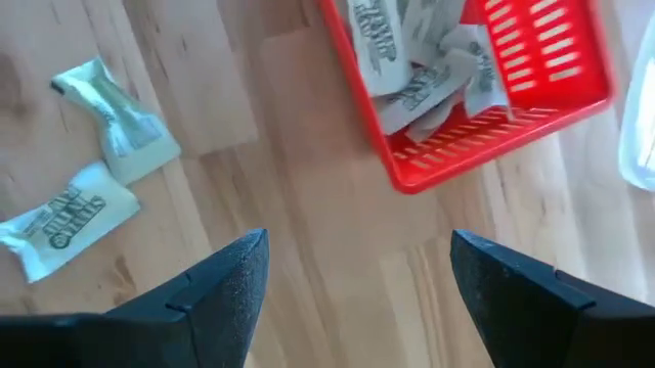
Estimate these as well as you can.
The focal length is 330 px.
[request] Is the horizontal gap from the basket at (549, 52) to the left edge bigger than half the image width?
[reply] yes
[request] If the packet at (51, 233) were pushed sideways toward the image's middle, would it go left or right?
[reply] right
[request] On which side should I place a label so it stays clear of the packet at (51, 233), left or right?
[reply] right
